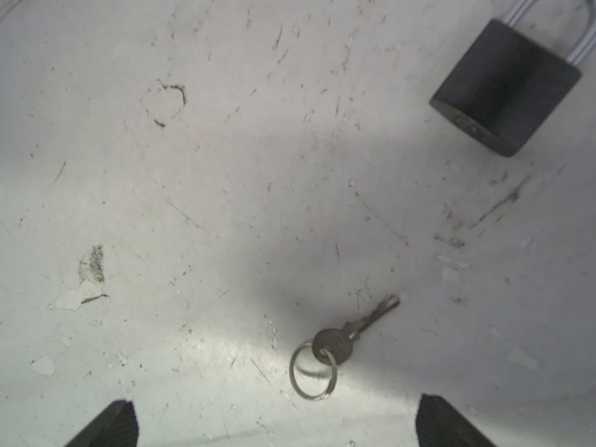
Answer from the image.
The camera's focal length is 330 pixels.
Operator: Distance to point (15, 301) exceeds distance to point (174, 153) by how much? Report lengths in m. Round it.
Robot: 0.03
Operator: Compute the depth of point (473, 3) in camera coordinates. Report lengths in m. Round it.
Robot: 0.12
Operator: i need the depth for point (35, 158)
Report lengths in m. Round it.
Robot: 0.17
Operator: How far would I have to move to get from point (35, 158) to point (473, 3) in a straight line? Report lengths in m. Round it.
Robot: 0.22
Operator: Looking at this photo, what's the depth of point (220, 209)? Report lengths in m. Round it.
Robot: 0.15
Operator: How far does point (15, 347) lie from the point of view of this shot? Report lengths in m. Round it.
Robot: 0.18
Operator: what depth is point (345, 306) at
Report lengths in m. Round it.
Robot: 0.13
